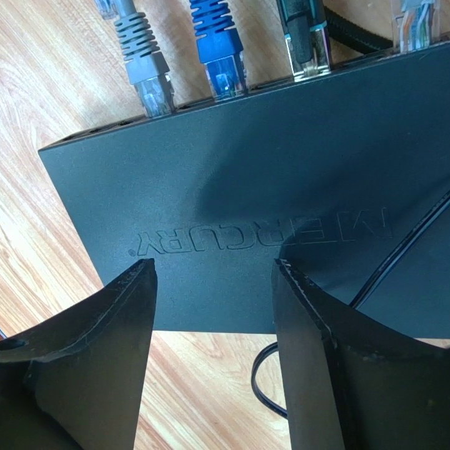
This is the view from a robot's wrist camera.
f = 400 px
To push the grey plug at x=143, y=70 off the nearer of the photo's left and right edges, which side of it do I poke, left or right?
right
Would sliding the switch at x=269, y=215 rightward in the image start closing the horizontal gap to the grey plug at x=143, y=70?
no
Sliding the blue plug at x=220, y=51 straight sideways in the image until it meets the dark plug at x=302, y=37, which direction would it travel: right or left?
right
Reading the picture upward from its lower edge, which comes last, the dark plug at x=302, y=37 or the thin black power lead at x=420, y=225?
the dark plug
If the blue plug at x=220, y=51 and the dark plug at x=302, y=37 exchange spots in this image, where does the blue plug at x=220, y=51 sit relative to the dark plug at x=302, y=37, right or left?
right
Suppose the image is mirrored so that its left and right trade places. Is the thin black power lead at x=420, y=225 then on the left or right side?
left
